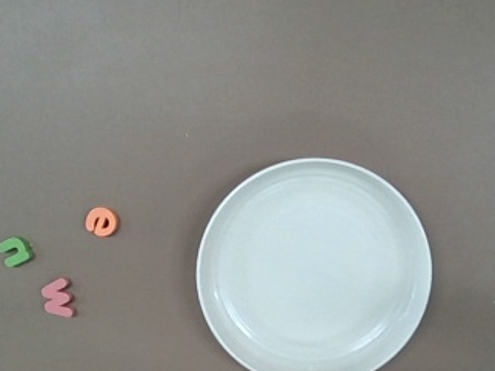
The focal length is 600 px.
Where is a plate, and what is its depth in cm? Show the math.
Position in the image: (312, 274)
Edges: (197, 273), (431, 273)
Size in the image = 431 - 197 = 234 px
Actual size: about 19.8 cm
Depth = focal length * actual size / size in the image = 600 * 19.8 / 234 = 50.8 cm
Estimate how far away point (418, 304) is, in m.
0.509
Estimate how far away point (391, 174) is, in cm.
50.9
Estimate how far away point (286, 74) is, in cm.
49.6
